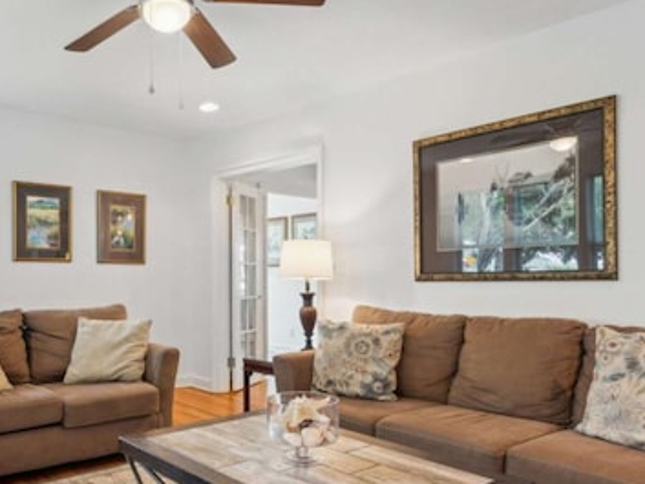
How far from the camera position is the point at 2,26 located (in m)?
2.82

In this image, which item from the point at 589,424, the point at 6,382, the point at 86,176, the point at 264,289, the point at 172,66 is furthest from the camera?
the point at 264,289

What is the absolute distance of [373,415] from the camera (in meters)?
2.77

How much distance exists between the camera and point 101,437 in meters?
3.06

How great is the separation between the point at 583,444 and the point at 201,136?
162 inches

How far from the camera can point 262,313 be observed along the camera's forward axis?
5.65 metres

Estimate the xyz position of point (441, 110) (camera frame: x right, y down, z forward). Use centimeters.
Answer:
(71, -81, 377)

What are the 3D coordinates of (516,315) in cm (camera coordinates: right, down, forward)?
(107, 43, 340)

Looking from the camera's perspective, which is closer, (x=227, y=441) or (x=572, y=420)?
(x=227, y=441)

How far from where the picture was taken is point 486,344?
3084 millimetres

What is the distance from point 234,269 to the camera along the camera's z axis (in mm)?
5251

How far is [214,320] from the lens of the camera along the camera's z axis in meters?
5.16

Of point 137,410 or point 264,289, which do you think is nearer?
point 137,410

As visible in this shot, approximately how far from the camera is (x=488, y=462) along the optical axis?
233 centimetres

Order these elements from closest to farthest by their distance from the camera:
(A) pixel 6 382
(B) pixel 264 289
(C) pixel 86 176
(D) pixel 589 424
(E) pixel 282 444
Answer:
1. (E) pixel 282 444
2. (D) pixel 589 424
3. (A) pixel 6 382
4. (C) pixel 86 176
5. (B) pixel 264 289

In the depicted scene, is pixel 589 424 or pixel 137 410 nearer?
pixel 589 424

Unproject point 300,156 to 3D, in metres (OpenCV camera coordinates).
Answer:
(-0.20, -0.67, 4.53)

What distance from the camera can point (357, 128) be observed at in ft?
13.7

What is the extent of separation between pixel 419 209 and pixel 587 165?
963 mm

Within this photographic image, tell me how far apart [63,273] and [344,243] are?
237 centimetres

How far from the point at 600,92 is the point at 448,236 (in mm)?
1060

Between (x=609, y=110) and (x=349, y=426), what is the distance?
2028 millimetres

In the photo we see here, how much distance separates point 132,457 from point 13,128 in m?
3.42
